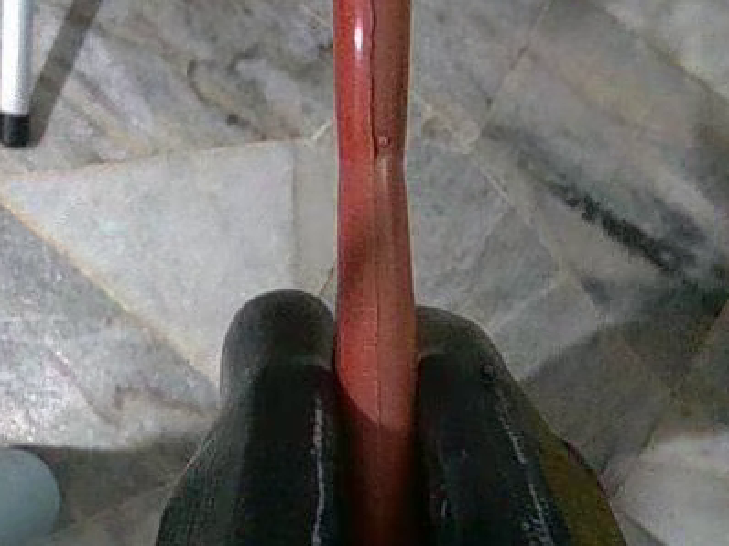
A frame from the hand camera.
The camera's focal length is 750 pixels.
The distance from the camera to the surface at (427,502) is 6.3 cm.
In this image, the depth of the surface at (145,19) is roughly 65.1 cm.
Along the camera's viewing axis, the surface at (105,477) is 62.1 cm out.
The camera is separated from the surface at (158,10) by 65.2 cm.
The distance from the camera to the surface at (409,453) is 6.8 cm.
